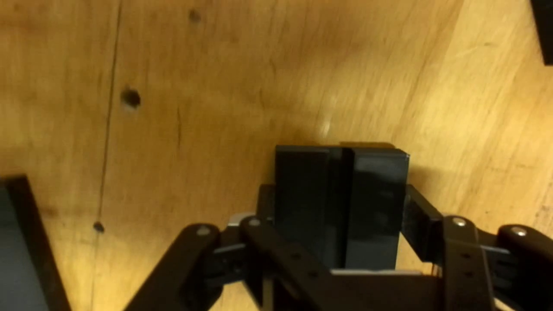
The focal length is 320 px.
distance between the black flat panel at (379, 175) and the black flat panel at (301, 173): 37 mm
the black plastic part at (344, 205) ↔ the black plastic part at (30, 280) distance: 161 mm
